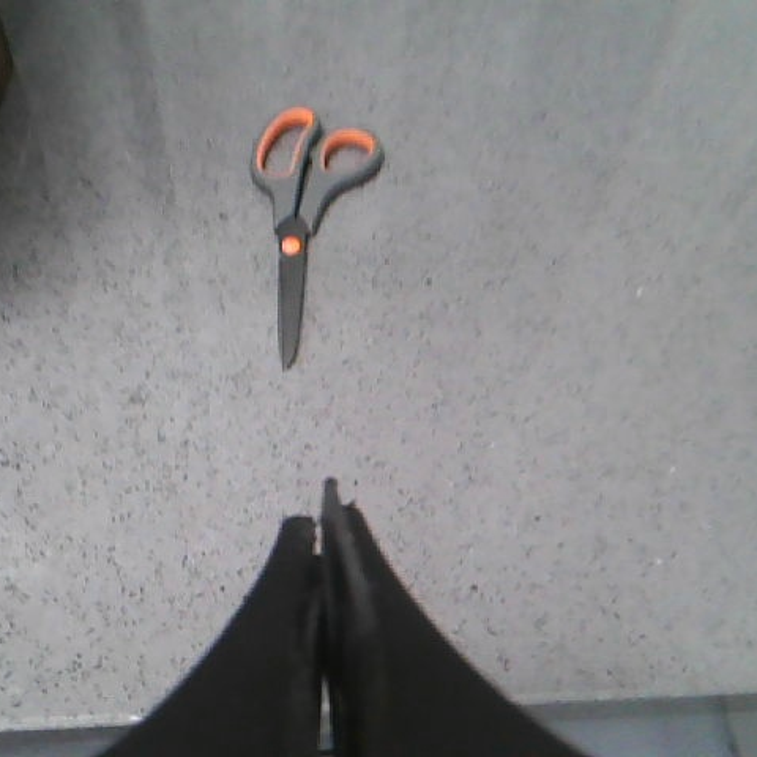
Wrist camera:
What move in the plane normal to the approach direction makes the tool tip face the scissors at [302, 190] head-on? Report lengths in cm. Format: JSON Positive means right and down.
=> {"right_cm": -1.2, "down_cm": -0.4}
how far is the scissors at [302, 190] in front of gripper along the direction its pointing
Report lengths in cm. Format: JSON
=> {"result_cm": 36.7}
